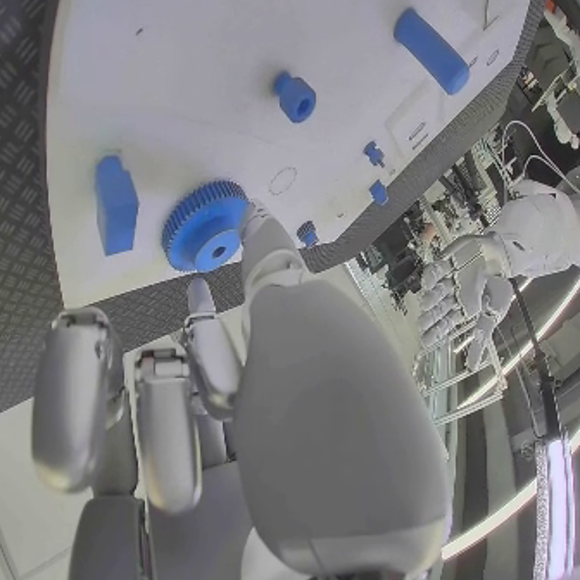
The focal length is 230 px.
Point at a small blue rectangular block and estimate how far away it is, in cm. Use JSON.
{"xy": [116, 202], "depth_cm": 6.6}
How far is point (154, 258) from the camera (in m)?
0.14
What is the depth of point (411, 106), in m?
0.15
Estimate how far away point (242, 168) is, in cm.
12.5
